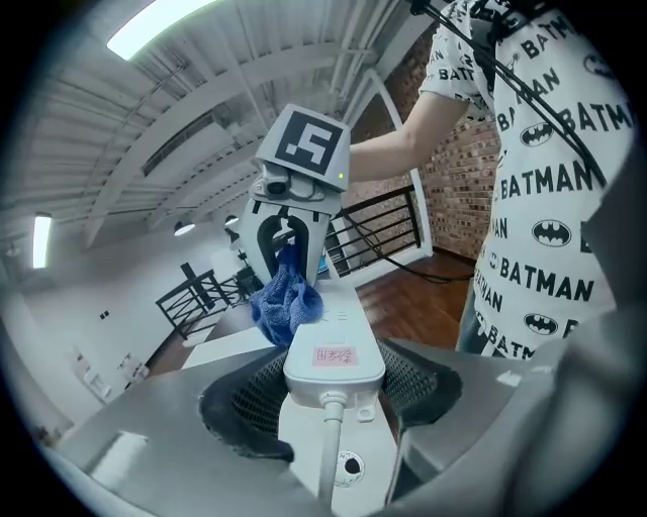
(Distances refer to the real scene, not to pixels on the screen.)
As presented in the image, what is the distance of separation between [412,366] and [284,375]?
6.4 centimetres

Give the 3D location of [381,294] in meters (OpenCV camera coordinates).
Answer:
(0.607, 0.380, 1.636)

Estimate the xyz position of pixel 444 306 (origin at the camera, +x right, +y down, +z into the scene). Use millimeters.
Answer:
(1023, 403, 1115)

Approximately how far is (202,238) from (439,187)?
5734mm

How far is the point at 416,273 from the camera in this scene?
65.97 inches

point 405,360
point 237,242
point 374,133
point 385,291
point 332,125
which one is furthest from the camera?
point 374,133

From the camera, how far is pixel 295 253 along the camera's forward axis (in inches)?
6.94

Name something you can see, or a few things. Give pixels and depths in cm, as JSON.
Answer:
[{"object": "strip", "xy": [334, 347], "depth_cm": 8.5}]

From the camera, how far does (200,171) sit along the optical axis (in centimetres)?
252.1

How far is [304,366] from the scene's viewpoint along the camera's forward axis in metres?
0.07

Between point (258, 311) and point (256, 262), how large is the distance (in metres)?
0.05

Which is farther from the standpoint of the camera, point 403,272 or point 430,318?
point 403,272

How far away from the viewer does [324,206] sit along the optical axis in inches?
6.51

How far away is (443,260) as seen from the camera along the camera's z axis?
1.64 meters

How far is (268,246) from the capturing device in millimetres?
174

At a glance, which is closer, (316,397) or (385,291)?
(316,397)

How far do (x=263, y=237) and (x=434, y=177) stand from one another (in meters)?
1.99

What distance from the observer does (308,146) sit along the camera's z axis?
4.72 inches
